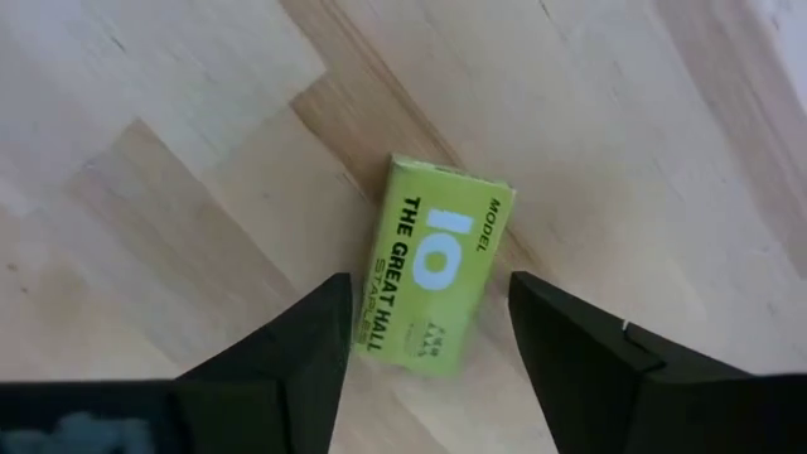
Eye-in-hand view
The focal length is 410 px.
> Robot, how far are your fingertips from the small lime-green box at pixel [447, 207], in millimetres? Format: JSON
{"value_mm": 28}
